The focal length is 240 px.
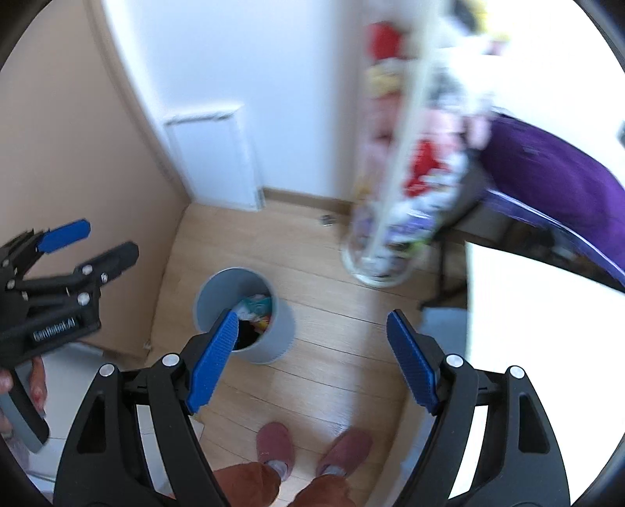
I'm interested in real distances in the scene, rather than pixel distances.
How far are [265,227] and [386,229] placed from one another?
0.567 metres

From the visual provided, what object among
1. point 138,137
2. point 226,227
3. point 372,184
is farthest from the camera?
point 226,227

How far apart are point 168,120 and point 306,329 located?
0.960 meters

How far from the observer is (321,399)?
2.167ft

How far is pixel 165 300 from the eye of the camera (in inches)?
33.38

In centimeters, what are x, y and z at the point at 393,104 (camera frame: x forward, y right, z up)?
(33.8, 13.9, 25.1)

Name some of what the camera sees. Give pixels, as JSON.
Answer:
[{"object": "bin", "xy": [279, 332]}]

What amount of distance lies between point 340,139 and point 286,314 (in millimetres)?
562

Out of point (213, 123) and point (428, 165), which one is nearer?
point (428, 165)

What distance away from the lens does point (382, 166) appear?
45.1 cm

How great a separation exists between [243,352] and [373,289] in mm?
512

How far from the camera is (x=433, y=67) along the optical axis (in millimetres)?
230

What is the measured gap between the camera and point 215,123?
0.715m

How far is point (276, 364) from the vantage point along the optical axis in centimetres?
72.4

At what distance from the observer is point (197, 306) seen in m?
0.553

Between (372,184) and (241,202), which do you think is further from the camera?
(241,202)

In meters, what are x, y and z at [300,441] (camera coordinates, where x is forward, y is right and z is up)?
(0.589, -0.036, -0.610)

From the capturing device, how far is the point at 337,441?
23.03 inches
